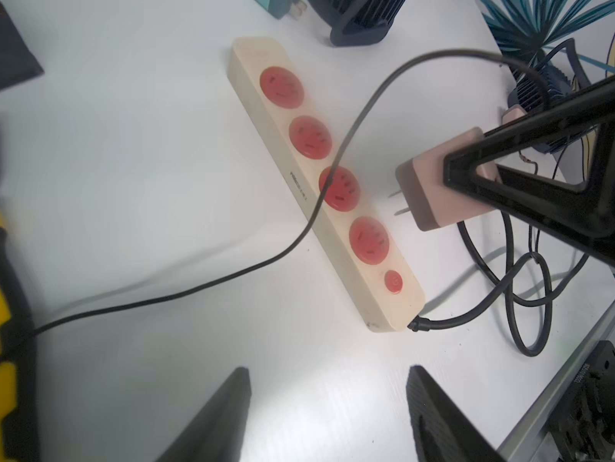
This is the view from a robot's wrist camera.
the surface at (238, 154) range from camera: 0.21 meters
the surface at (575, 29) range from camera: 0.44 meters
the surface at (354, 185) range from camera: 0.21 meters
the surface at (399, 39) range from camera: 0.36 meters
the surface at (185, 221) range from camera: 0.18 meters
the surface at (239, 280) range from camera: 0.18 meters
